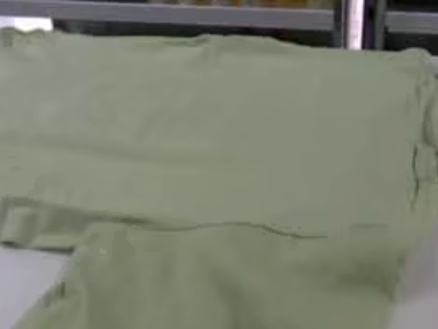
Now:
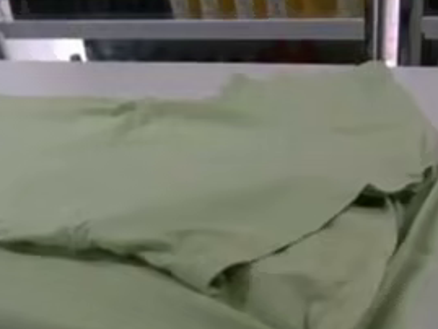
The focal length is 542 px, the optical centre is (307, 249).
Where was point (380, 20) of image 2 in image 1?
[346, 12]
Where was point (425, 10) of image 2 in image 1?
[388, 5]
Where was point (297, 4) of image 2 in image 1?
out of view
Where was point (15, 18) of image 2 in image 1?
out of view
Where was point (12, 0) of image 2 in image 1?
out of view
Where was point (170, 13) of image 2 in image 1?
out of view
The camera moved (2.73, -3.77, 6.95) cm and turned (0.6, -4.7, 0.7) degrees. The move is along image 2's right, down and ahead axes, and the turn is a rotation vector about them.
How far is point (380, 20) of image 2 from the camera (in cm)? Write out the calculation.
Same point in image 1: (346, 12)
Lens distortion: small
Without the rotation = (346, 12) rotated by (-0.6, 4.7, -0.7) degrees = (388, 16)
Disparity in x = 388 - 380 = 8 px, too small to triangulate
Depth by eye ≈ 93.3 cm
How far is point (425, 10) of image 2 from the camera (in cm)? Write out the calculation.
Same point in image 1: (388, 5)
Lens distortion: small
Without the rotation = (388, 5) rotated by (-0.6, 4.7, -0.7) degrees = (431, 7)
Disparity in x = 431 - 425 = 6 px, too small to triangulate
Depth by eye ≈ 99.3 cm
